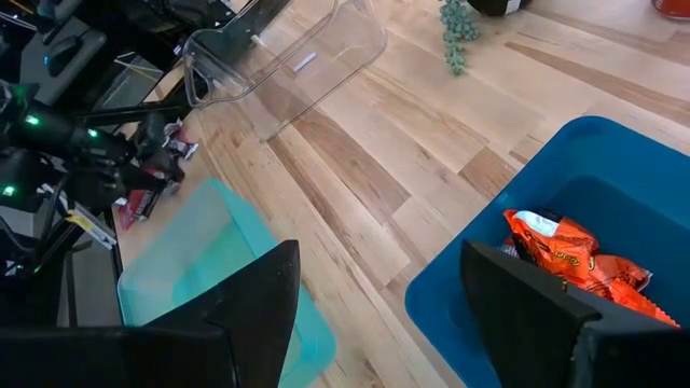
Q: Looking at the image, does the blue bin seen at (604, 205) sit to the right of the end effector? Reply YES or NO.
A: YES.
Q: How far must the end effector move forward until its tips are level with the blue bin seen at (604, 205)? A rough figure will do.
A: About 15 cm.
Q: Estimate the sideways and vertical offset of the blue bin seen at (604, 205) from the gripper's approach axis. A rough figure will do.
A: Right: 18 cm, down: 5 cm.
